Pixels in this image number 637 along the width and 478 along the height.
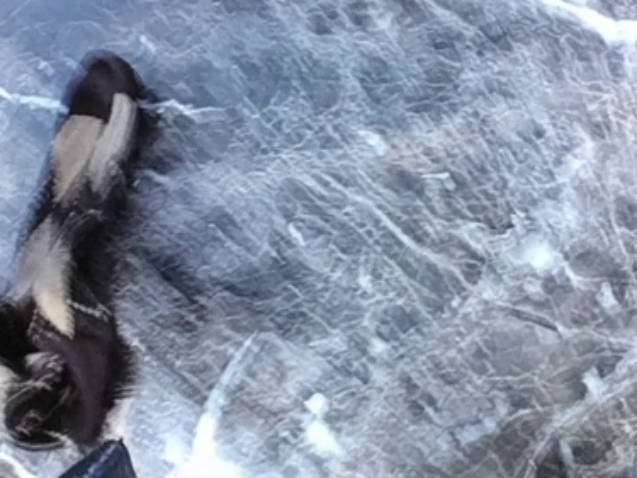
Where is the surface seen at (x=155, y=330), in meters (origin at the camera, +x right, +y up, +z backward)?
(-0.059, -0.033, -0.203)

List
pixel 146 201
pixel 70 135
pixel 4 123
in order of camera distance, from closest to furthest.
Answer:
pixel 146 201 → pixel 70 135 → pixel 4 123

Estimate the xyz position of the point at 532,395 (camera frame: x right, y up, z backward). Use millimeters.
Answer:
(54, -41, -139)

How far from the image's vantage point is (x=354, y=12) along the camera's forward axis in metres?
0.22

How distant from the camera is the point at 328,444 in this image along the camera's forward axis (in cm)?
15.9

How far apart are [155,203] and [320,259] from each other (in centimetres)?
8.2

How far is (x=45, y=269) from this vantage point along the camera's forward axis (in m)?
0.22

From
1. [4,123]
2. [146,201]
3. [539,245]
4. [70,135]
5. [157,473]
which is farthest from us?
[4,123]

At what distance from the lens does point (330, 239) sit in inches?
7.28

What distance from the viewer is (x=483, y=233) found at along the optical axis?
162 mm

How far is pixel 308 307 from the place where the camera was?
0.588ft

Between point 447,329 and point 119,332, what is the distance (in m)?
0.12

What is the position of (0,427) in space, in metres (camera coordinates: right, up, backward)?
(-0.114, -0.069, -0.182)

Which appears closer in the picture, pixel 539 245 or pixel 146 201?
pixel 539 245

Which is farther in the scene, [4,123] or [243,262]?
[4,123]

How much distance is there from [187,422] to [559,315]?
0.12 meters

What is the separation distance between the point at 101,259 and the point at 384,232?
4.85 inches

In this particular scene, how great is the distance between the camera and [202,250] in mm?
207

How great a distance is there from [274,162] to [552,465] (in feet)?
0.45

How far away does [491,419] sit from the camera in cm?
14.2

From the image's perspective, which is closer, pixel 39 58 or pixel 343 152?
pixel 343 152

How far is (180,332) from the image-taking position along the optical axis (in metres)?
0.20

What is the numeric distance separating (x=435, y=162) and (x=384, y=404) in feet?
0.25
